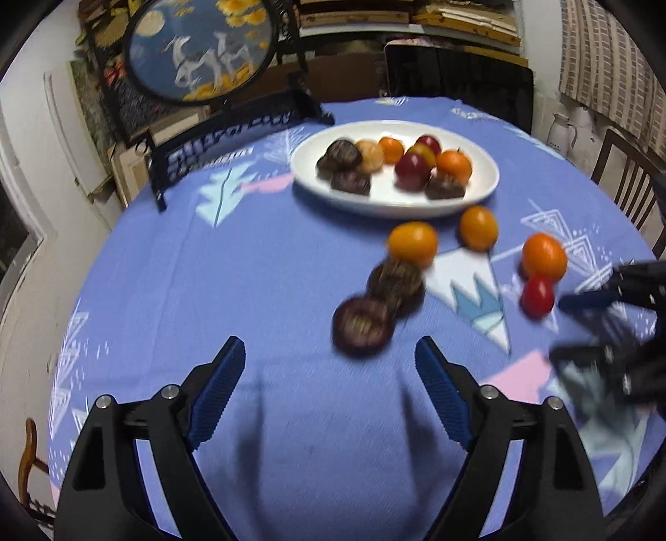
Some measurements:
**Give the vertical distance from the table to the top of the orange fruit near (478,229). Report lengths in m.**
0.032

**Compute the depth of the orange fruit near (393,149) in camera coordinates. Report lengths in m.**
0.287

